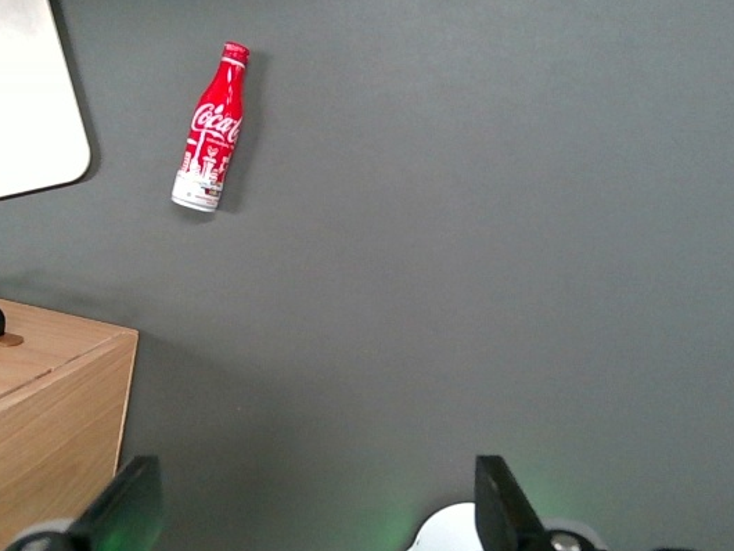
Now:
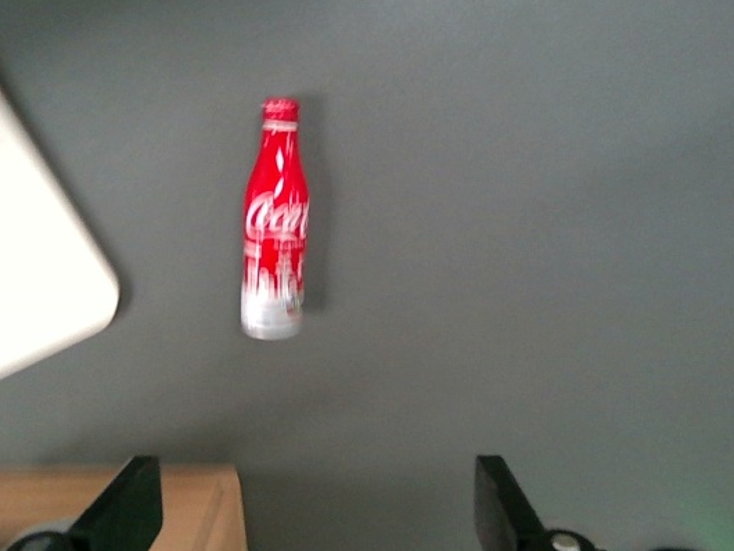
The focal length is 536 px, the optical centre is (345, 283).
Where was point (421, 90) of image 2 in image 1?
[336, 66]
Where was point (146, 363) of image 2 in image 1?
[95, 220]
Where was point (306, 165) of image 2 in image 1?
[246, 96]
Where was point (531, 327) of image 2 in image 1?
[387, 260]
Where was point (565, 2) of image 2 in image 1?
[442, 30]
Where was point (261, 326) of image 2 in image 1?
[184, 195]
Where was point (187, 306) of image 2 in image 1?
[137, 183]
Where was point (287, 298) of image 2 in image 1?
[208, 180]
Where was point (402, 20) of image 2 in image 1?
[332, 17]
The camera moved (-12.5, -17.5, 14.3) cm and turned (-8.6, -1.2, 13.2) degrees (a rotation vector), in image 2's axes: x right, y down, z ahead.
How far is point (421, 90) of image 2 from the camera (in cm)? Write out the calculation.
Same point in image 1: (336, 66)
Lens distortion: small
Corrected for the turn = (336, 66) rotated by (8.6, 1.2, -13.2) degrees = (284, -26)
Shift in x = 284 − 421 = -137 px
Pixels from centre = 284 − 345 = -61 px
Depth = (focal length × move right − pixels from centre × move ahead) ÷ shift = (536 × (-12.5) − (-61) × 14.3) ÷ (-137) = (-6700 − (-872.3)) ÷ (-137) = -5827.7 ÷ (-137) = 42.5 cm
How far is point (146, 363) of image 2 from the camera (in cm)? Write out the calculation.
Same point in image 1: (95, 220)
Lens distortion: small
Corrected for the turn = (95, 220) rotated by (8.6, 1.2, -13.2) degrees = (86, 197)
Shift in y = 197 − 363 = -166 px
Pixels from centre = 197 − 283 = -86 px
Depth = (focal length × move down − pixels from centre × move ahead) ÷ shift = (536 × (-17.5) − (-86) × 14.3) ÷ (-166) = (-9380 − (-1229.8)) ÷ (-166) = -8150.2 ÷ (-166) = 49.1 cm
